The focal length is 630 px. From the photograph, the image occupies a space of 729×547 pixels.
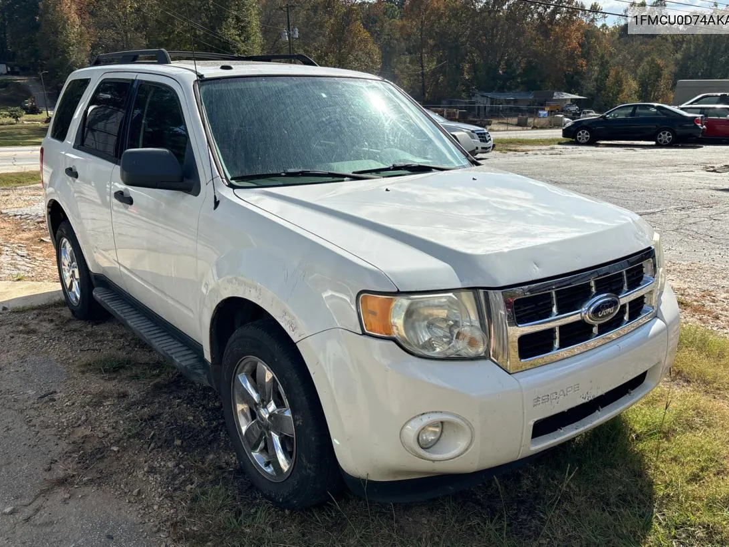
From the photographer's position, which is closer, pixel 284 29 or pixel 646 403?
pixel 646 403

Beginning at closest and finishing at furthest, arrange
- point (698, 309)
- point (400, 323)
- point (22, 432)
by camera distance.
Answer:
point (400, 323), point (22, 432), point (698, 309)

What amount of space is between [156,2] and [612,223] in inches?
1797

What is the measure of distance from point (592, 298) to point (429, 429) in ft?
2.75

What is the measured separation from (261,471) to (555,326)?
1.45m

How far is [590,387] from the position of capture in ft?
8.05

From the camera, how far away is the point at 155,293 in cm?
375

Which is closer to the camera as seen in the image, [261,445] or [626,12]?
[261,445]

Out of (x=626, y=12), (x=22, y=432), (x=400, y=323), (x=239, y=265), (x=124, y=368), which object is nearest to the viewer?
(x=400, y=323)

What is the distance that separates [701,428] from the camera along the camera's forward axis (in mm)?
3357

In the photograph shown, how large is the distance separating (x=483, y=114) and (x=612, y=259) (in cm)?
5421

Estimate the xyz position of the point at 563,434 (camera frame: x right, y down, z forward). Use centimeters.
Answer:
(76, 62, 244)

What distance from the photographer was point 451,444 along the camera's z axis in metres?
2.27

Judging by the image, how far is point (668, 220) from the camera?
8.86 m

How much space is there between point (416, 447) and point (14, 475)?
216cm

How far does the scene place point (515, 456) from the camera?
91.6 inches

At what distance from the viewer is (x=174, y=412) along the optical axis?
12.1 ft

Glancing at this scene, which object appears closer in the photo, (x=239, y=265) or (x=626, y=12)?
(x=239, y=265)

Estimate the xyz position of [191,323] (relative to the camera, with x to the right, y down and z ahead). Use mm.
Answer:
(-918, 267, 3358)

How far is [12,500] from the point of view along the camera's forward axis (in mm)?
2942

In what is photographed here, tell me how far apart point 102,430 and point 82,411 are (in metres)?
0.31

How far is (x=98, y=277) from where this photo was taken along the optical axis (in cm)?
472

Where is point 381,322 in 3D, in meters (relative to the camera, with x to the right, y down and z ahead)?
(0.06, 0.17, 2.22)
